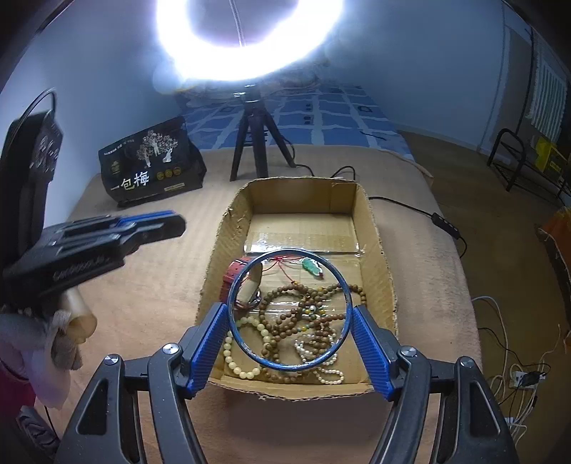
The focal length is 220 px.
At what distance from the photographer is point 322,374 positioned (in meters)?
0.192

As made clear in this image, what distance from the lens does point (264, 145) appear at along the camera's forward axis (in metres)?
0.320

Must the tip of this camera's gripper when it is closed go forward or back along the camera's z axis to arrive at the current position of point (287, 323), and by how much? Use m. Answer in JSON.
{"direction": "forward", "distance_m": 0.099}

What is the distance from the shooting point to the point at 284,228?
1.049ft

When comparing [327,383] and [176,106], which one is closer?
[327,383]

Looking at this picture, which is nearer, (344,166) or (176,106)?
(344,166)

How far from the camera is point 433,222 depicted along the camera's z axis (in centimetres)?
32.3

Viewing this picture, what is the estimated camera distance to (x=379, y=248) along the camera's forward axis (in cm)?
22.1

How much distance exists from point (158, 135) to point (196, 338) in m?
0.409

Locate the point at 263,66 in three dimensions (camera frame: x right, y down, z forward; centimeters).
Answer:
(-3.2, -24.4, 21.8)

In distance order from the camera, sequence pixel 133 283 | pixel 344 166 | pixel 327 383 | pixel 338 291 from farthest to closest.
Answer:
pixel 344 166, pixel 133 283, pixel 338 291, pixel 327 383

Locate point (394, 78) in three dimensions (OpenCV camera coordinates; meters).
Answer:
(0.746, -1.180, 1.044)

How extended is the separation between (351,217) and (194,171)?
0.302 m

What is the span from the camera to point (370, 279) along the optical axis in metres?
0.239

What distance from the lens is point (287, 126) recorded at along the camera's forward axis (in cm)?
61.6

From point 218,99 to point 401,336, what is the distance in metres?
1.183

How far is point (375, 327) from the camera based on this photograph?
0.093m

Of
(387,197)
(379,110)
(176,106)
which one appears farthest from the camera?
(176,106)

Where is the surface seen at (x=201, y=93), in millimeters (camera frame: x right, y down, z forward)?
(-433, -781, 845)

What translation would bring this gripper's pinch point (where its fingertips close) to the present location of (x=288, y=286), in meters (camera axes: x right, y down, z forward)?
(0.001, 0.009, 0.127)

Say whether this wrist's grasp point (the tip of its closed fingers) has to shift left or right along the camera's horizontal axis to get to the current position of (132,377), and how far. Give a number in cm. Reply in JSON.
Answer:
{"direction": "left", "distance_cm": 6.0}

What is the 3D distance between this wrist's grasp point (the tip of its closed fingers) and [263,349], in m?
0.106

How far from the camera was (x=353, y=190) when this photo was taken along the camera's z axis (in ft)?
0.975

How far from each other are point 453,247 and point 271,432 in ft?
1.240

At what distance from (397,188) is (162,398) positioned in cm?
44.8

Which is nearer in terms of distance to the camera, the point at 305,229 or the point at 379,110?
the point at 305,229

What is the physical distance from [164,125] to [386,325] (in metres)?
0.463
